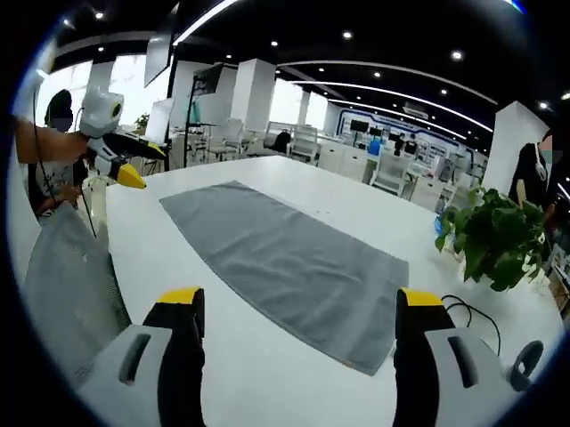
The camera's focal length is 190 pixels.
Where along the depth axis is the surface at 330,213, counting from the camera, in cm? 63.7 cm
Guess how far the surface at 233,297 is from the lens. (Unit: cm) 28.1 cm
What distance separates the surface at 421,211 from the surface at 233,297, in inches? 38.4 in
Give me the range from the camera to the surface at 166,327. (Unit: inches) 2.1 in
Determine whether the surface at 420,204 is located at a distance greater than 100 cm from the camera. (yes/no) yes
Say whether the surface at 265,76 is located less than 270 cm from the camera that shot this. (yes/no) no
